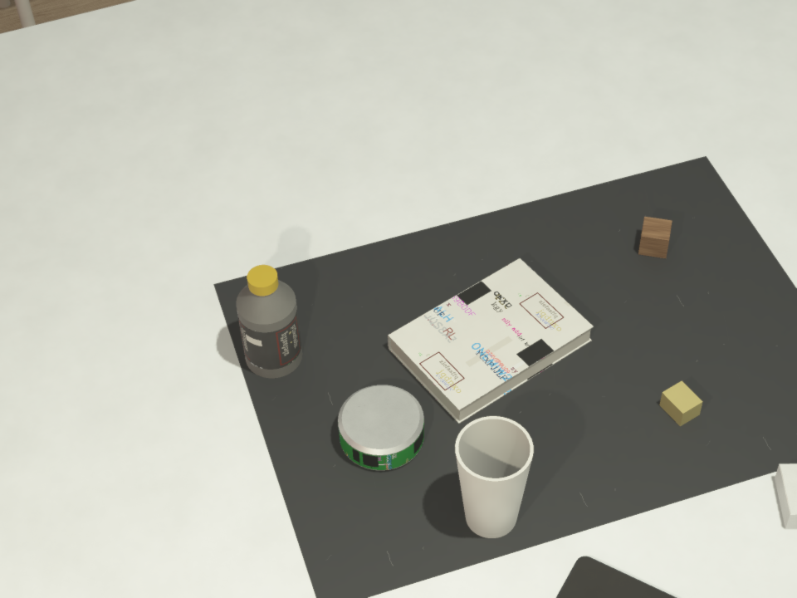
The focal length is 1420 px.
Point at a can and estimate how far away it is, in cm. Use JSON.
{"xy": [381, 427], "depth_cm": 138.9}
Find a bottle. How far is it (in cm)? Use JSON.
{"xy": [269, 324], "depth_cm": 140.9}
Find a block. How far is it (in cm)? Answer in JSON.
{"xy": [681, 403], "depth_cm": 141.4}
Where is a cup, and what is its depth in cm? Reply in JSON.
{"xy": [493, 458], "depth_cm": 133.4}
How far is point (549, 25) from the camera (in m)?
1.837
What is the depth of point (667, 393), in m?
1.423
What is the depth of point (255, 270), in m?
1.403
